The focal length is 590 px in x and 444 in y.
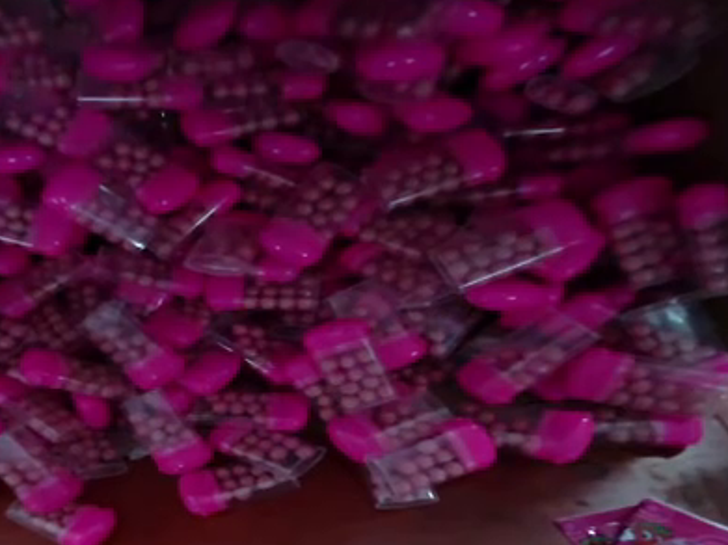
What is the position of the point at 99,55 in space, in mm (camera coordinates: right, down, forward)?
(-140, -151, 345)

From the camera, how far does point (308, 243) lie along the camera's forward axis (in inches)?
14.30

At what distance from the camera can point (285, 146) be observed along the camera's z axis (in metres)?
0.39

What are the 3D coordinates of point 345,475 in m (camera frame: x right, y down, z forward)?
(-0.004, 0.151, 0.329)

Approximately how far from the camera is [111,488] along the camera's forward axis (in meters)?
0.31

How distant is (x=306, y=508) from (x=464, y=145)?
0.908 ft

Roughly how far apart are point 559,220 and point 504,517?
0.668 feet

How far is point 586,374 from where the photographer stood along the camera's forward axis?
1.169 ft

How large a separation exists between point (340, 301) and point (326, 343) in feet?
0.16

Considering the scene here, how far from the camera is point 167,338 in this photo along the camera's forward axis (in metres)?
0.34

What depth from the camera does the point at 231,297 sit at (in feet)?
1.20

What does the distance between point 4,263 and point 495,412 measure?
0.32 m

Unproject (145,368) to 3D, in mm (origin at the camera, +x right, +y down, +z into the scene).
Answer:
(-123, 68, 330)

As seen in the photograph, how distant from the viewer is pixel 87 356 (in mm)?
337

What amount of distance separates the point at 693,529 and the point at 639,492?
33 mm

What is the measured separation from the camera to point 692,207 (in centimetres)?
35.9

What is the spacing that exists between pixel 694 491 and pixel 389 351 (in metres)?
0.18

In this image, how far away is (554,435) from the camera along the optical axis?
33.8 cm
